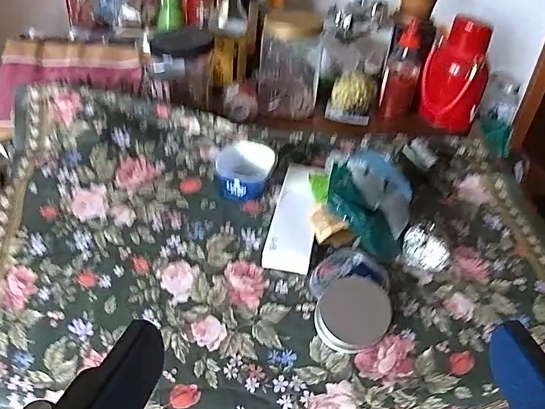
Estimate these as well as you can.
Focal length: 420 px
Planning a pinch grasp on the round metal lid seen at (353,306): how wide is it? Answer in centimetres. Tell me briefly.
The estimated width of the round metal lid seen at (353,306) is 6.9 cm.
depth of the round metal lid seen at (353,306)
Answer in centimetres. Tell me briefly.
The round metal lid seen at (353,306) appears at a camera distance of 38.0 cm.
